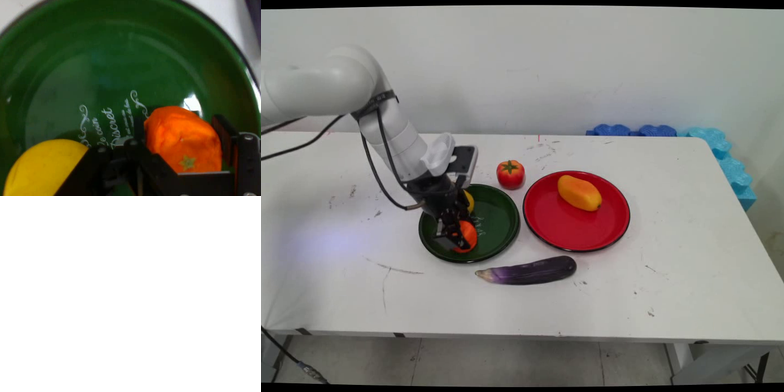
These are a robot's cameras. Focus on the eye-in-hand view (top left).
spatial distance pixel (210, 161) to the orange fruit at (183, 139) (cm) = 2
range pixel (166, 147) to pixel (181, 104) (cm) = 8
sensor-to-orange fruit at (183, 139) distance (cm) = 17
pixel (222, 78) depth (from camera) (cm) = 22
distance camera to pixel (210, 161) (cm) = 17
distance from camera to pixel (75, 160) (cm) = 20
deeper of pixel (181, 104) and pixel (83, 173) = pixel (181, 104)
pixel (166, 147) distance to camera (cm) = 17
